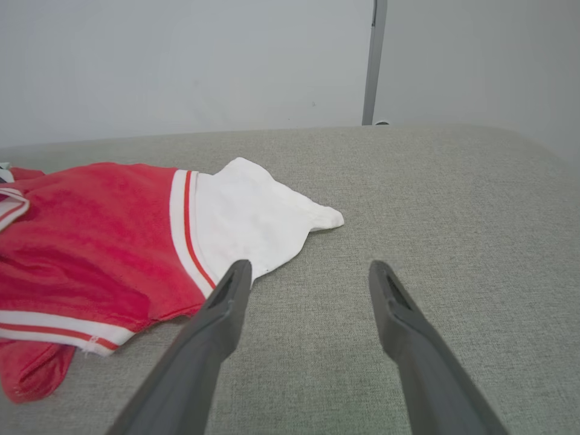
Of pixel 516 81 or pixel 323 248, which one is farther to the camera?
pixel 516 81

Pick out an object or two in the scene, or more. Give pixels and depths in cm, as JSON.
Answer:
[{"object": "garment", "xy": [84, 241], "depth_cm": 18.5}, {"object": "thin metal post", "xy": [373, 60], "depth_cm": 56.6}]

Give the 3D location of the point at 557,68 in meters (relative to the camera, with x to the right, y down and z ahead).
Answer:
(0.569, -0.318, 0.584)

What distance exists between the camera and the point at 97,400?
0.539 feet

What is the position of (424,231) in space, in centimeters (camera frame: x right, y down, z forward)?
(11.0, 1.1, 23.9)

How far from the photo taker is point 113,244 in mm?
191

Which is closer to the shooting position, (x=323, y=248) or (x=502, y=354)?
(x=502, y=354)

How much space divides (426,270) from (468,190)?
0.12 m

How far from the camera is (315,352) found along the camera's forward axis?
0.567ft

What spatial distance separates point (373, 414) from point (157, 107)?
0.61 metres

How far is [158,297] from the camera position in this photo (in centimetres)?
18.4

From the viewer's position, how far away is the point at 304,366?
0.551 feet

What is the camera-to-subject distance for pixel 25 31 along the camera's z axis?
0.48m

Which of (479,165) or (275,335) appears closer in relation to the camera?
(275,335)

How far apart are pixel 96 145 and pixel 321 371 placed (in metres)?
0.40

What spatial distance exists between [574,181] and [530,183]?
61 millimetres

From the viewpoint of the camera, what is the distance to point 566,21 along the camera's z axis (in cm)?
52.7

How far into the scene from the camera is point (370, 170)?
31.0 cm
